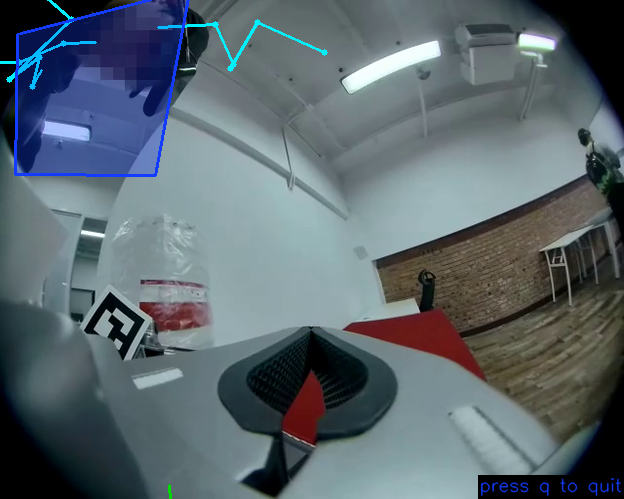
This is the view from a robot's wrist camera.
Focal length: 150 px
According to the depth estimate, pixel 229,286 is 0.6 meters from the camera.
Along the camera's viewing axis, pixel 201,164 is 0.6 meters out.
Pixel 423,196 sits 1.6 meters from the camera.
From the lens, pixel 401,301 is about 1.6 meters away.
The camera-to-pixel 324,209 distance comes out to 1.6 meters.
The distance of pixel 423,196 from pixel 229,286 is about 2.3 meters.
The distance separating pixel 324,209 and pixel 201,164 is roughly 1.3 meters.
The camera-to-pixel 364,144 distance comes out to 1.8 meters.
